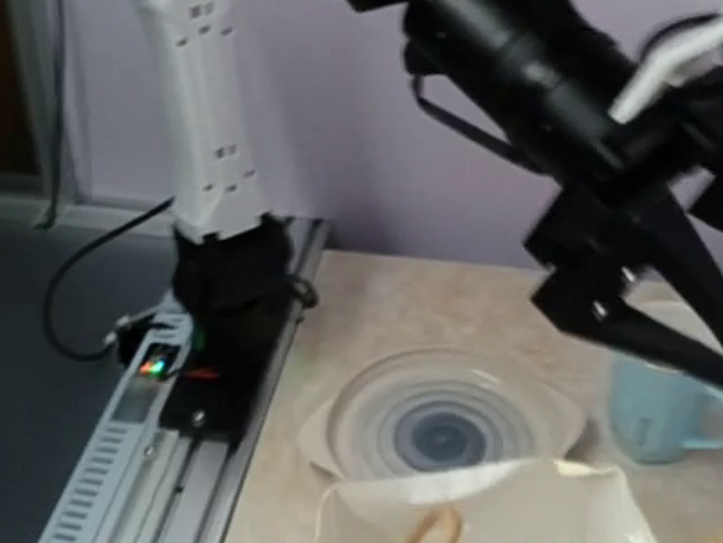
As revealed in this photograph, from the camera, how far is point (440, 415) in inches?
29.07

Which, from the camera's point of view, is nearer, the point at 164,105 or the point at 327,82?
the point at 164,105

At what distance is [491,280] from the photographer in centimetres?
89.1

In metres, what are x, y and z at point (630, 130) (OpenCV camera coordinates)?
(0.095, -0.050, 0.316)

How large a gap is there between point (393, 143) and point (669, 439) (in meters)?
0.407

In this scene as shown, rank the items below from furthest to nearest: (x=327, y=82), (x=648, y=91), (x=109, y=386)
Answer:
(x=327, y=82), (x=109, y=386), (x=648, y=91)

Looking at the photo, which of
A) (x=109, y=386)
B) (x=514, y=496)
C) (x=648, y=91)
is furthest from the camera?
(x=109, y=386)

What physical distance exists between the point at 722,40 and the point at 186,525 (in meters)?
0.517

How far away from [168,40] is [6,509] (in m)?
0.365

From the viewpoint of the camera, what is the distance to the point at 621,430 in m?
0.701

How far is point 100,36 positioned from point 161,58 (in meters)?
0.308

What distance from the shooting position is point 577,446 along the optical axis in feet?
2.352

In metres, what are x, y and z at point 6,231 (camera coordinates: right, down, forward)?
(-0.379, -0.040, 0.954)

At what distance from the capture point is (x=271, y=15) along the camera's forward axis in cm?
85.4

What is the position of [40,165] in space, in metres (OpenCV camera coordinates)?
(-0.351, -0.114, 0.977)

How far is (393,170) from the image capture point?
0.934 meters

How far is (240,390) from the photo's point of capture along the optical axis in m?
0.754

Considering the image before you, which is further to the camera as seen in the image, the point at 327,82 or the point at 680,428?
the point at 327,82

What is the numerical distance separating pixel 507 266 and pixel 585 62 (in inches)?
25.51

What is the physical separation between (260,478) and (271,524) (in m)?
0.044

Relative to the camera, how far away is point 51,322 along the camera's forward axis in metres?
0.838

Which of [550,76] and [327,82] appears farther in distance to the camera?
[327,82]

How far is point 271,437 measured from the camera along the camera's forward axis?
730 millimetres
